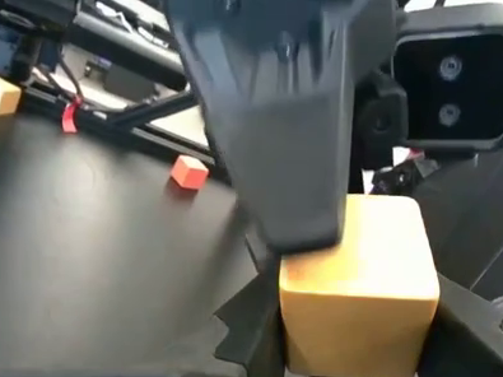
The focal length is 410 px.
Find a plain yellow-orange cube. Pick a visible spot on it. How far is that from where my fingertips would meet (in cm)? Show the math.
Where the fingertips would meet: pixel (348, 280), depth ≈ 11.0 cm
Plain yellow-orange cube: pixel (358, 287), depth ≈ 6.9 cm
Forward = object depth − fingertip depth = 6.9 − 11.0 = -4.1 cm
Right of the fingertips ≈ -0.2 cm
Down from the fingertips ≈ -0.6 cm
Distance = √(forward² + right² + down²) = √((-4.1)² + (-0.2)² + (-0.6)²) = 4.1 cm
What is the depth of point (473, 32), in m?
0.143
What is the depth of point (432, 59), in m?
0.148
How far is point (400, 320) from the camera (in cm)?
7.3
